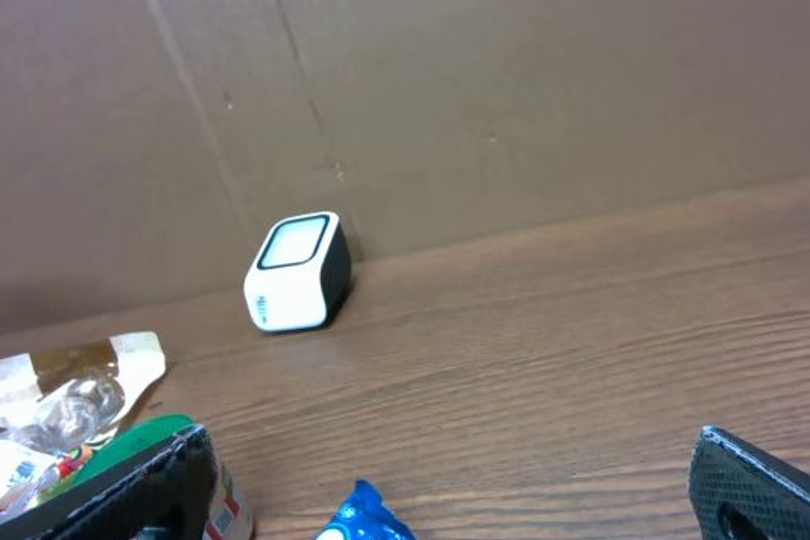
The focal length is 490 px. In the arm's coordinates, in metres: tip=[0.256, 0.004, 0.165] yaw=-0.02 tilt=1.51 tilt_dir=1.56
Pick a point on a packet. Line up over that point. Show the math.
Packet: pixel (365, 525)
Going straight down, the gripper lands: below the picture
Gap right in the picture ≈ -0.080 m
Gap up in the picture ≈ 0.094 m
Picture right, in the arm's axes = (cos(yaw), sin(yaw)) = (cos(-0.02), sin(-0.02)) = (1.000, -0.020)
Picture up, in the arm's axes = (-sin(yaw), cos(yaw)) = (0.020, 1.000)
Move = gap right × picture right + gap up × picture up = -0.080 × (1.000, -0.020) + 0.094 × (0.020, 1.000) = (-0.078, 0.096) m
New position = tip + move = (0.256, 0.004) + (-0.078, 0.096) = (0.178, 0.100) m
Distance to move = √((-0.078)² + 0.096²) = 0.124 m
Lined up before the move (within 0.02 m)? 0.124 ≥ 0.02, so no
